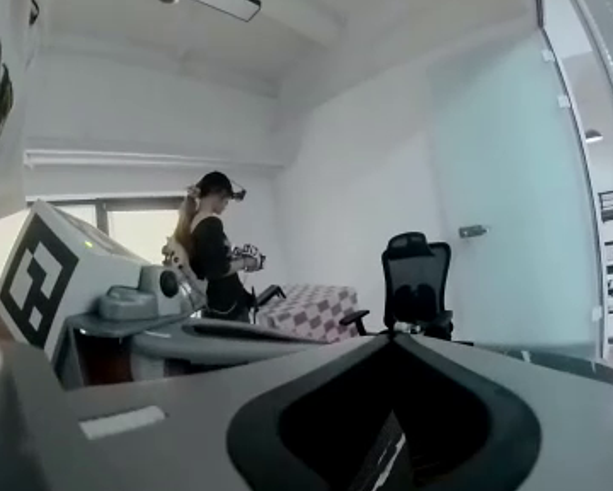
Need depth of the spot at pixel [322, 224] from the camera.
Roughly 2.72 m from the viewpoint.
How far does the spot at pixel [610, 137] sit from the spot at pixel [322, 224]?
That's roughly 3.22 m.
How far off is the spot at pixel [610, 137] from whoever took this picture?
I'd say 1.20 m.
